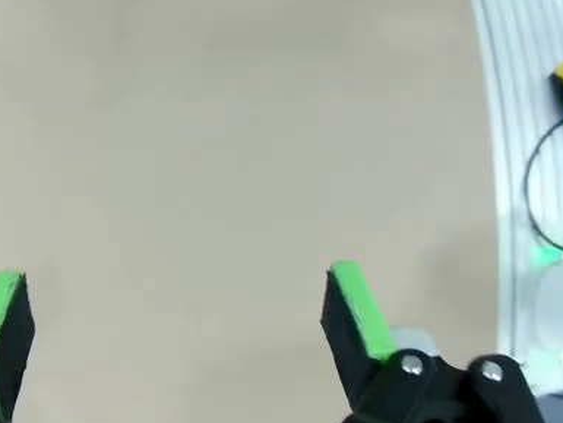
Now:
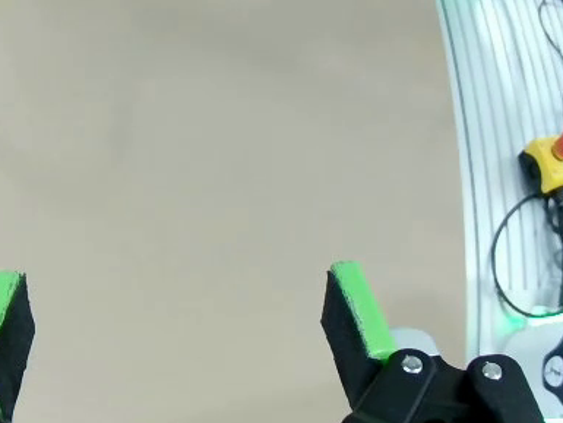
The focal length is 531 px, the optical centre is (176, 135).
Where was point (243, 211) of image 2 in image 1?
[260, 171]
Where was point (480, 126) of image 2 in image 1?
[507, 47]
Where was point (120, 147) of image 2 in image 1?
[126, 115]
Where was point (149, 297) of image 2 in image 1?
[171, 270]
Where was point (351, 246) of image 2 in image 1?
[376, 198]
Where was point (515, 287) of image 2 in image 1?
[549, 218]
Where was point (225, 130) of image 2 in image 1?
[235, 85]
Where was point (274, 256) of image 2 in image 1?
[295, 216]
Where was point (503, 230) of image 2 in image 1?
[536, 157]
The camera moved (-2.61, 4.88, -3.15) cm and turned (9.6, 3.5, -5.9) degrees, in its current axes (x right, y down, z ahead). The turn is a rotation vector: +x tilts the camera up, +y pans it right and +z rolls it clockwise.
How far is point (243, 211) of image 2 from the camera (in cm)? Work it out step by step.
In image 1: (260, 171)
Lens distortion: small
With the camera's turn undone = (260, 171) rotated by (-9.6, -3.5, 5.9) degrees = (220, 269)
Parallax in y = 269 - 211 = 58 px
Pixels from centre = 269 - 135 = 134 px
Depth = (focal length · move down - pixels from centre · move ahead) / parallax = (531 · 4.88 - 134 · (-3.15)) / 58 = (2591.28 - (-422.1)) / 58 = 3013.38 / 58 = 52.0 cm
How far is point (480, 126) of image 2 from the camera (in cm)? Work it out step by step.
In image 1: (507, 47)
Lens distortion: too large to triangulate
Depth by eye ≈ 74.3 cm
